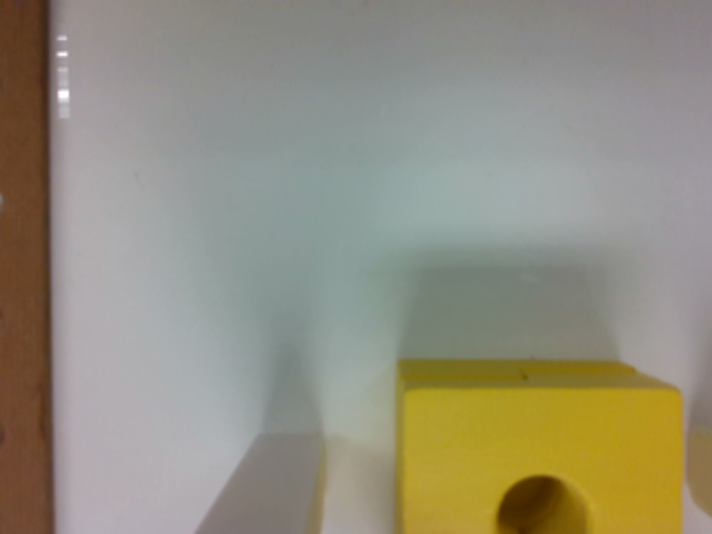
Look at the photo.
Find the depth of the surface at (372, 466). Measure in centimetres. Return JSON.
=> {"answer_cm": 15.2}
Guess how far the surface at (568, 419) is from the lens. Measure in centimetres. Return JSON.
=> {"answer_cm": 12.3}
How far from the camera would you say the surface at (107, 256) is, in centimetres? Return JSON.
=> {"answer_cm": 15.2}
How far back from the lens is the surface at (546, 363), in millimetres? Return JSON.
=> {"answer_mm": 149}
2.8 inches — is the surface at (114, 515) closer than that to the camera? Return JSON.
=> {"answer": false}
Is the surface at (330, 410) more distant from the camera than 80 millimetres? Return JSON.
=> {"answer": true}
